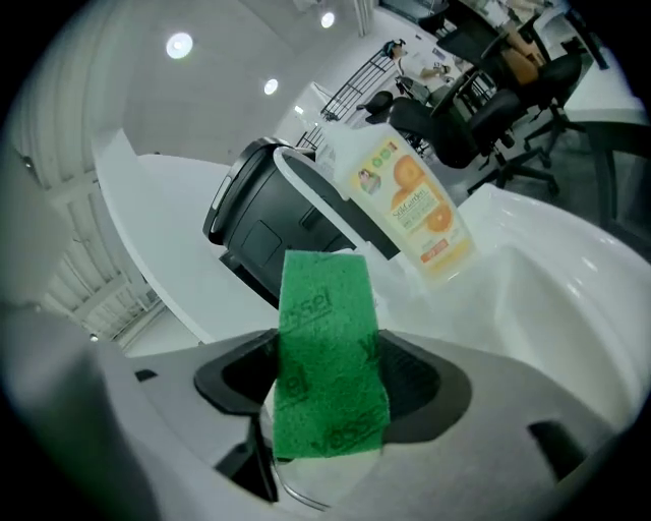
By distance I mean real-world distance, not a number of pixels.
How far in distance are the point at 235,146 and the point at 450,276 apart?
5028 mm

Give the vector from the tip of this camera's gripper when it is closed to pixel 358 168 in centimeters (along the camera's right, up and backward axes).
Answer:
(4.5, 15.5, -5.6)

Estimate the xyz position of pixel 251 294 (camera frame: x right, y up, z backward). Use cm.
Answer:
(-30.0, -15.4, -57.5)

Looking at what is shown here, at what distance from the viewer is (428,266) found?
19.7 cm

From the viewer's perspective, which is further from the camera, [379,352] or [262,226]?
[262,226]

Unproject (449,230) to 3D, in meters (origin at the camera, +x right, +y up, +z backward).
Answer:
(0.163, 0.034, -0.170)

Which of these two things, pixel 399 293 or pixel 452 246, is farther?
pixel 399 293

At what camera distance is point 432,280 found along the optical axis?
0.683ft

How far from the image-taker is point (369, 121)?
2.610 ft

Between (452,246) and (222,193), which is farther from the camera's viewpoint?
(222,193)

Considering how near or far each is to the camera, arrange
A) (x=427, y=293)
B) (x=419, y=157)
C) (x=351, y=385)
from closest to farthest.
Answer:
1. (x=351, y=385)
2. (x=419, y=157)
3. (x=427, y=293)

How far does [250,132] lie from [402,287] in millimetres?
5068

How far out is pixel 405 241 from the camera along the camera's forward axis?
19.0cm

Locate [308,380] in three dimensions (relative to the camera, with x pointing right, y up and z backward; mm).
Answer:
(-10, -72, -75)

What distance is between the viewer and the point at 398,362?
0.219 ft

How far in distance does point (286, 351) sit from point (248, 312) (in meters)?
0.539

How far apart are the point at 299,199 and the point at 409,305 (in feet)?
1.432

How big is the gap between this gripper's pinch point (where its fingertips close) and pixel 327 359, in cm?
2.8

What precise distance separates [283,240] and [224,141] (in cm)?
445.6

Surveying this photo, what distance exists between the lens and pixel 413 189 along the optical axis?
0.525ft

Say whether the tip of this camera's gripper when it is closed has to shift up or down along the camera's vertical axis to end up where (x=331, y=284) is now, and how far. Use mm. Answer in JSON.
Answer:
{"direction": "up", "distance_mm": 34}

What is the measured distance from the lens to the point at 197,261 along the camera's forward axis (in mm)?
498

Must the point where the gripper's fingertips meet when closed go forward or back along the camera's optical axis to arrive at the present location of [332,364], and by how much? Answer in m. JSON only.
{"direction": "back", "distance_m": 0.027}

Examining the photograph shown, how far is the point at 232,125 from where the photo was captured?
276.9 centimetres

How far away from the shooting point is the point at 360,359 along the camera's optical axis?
0.082m

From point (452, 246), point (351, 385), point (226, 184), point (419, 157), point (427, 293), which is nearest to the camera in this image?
point (351, 385)

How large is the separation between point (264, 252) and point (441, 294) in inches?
22.03
